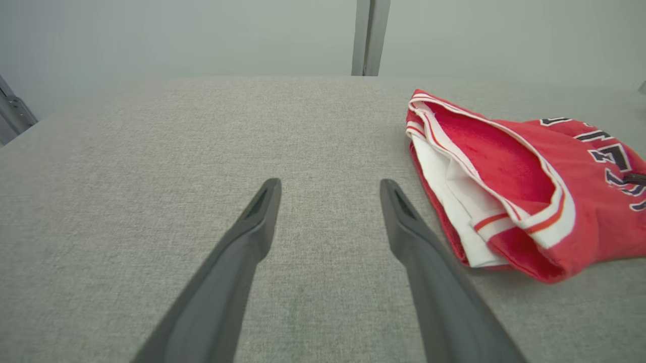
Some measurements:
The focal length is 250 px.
Query: From where this photo was taken, how far away is the jersey at [530, 201], in inches? Round it. Digits only.
Result: 6
Query: What's the distance to point [435, 177] from the camera position, in inches? Round it. Digits only.
Result: 8
Query: what is distance of point [350, 242] to the camera
In inches, please. Round it. Digits only.
Result: 7
